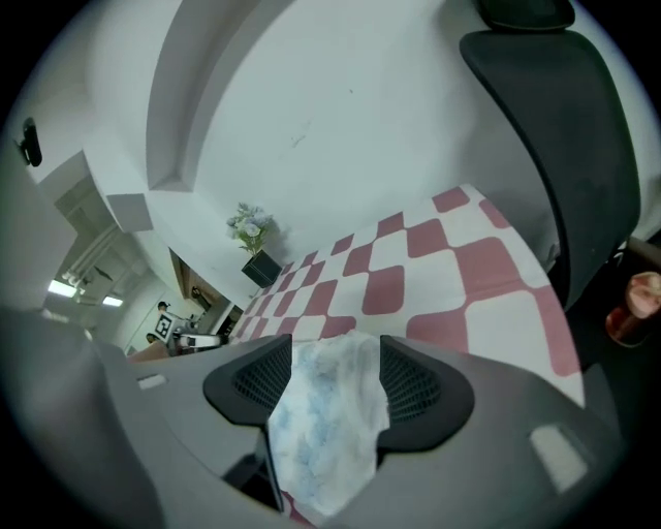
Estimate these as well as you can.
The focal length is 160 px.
Is point column 419, row 301 nearer to the point the photo was taken from than point column 365, row 220?
Answer:
Yes.
Under 12 inches from the camera, point column 283, row 267?
Answer:
No.
Is it the case that point column 305, row 188 lies farther from the camera than point column 206, row 247?
Answer:
No.
Give me the range from the camera to point column 195, row 190. Use inches. Digits only.
Answer:
22.2
Between point column 305, row 188 and point column 283, row 267, how far is it (inches)? Digits only.
Answer:
13.6
